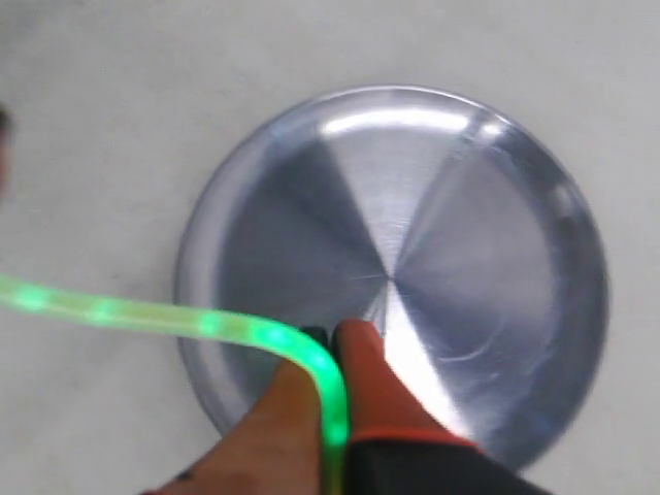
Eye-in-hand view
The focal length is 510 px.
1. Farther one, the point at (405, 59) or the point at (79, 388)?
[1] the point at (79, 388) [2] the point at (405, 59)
[2]
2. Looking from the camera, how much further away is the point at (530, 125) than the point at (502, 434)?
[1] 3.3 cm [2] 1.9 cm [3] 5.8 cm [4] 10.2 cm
[3]
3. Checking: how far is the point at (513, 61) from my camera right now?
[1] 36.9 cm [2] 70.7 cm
[1]
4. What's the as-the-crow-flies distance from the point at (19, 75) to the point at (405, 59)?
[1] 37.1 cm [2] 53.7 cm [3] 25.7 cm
[3]
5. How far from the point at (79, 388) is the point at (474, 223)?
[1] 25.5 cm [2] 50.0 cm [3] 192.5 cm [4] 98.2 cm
[1]
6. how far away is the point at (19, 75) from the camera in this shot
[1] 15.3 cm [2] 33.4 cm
[2]
